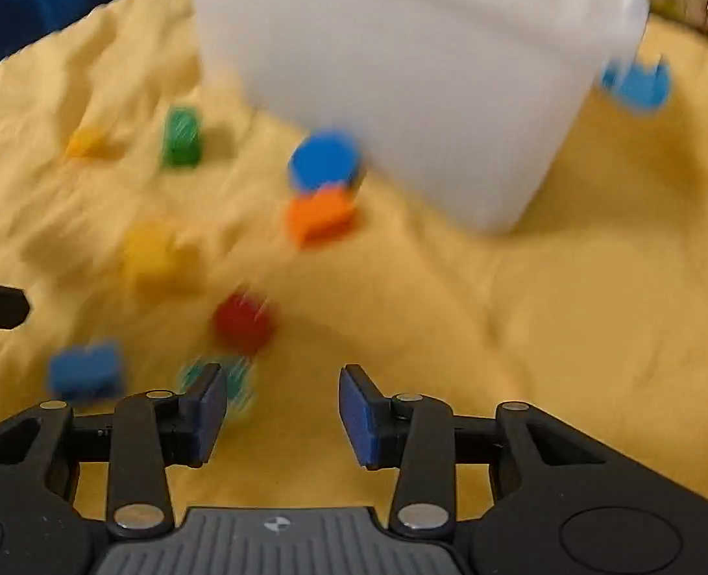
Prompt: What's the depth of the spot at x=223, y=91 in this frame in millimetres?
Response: 308mm

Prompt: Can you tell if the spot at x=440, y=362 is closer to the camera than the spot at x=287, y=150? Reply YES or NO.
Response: YES

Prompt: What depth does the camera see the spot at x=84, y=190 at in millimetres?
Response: 244mm

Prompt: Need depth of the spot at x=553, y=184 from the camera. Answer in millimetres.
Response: 304mm

